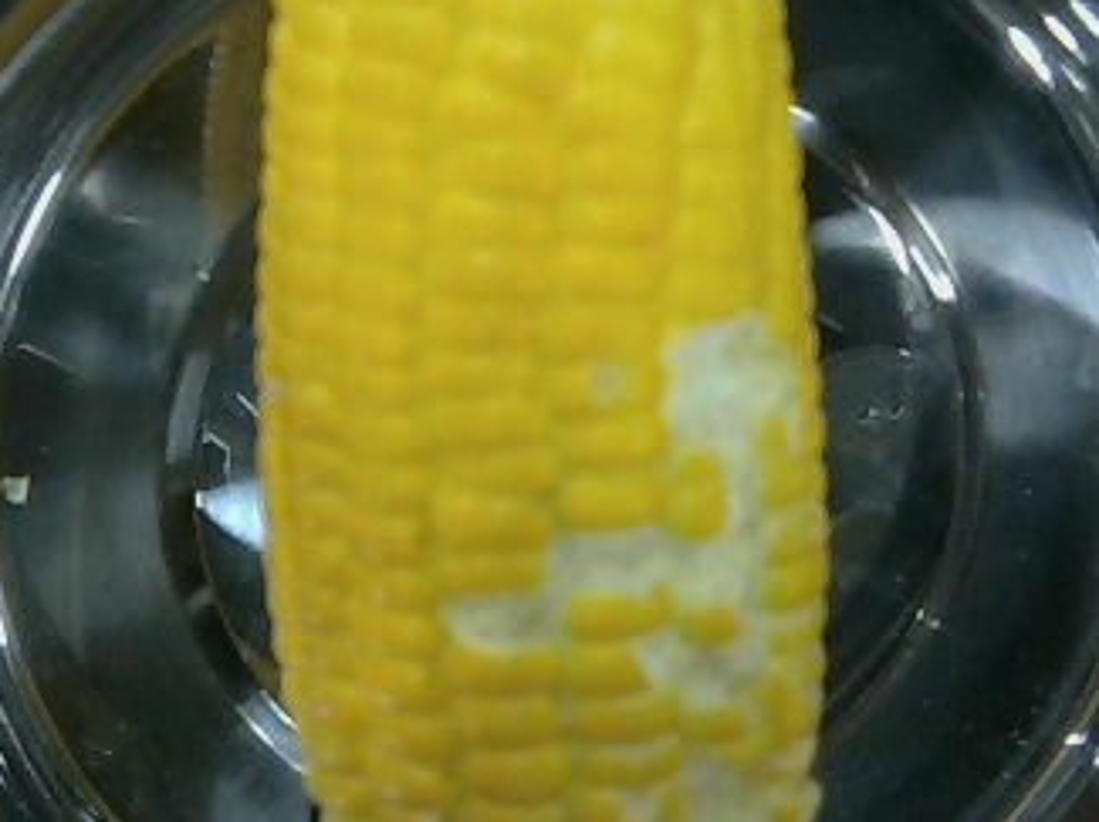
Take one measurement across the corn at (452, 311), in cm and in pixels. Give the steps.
Actual size: about 4.1 cm
Opposite edges: (258, 311), (809, 311)
Apparent size = 809 - 258 = 551 px
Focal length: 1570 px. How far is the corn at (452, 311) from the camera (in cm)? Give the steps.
Distance from the camera = focal length * actual size / apparent size = 1570 * 4.1 / 551 = 11.7 cm
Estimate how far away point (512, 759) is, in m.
0.117
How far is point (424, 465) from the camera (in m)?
0.112
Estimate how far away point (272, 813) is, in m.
0.257
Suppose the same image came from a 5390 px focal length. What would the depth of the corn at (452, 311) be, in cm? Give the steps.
Distance from the camera = focal length * actual size / apparent size = 5390 * 4.1 / 551 = 40.1 cm
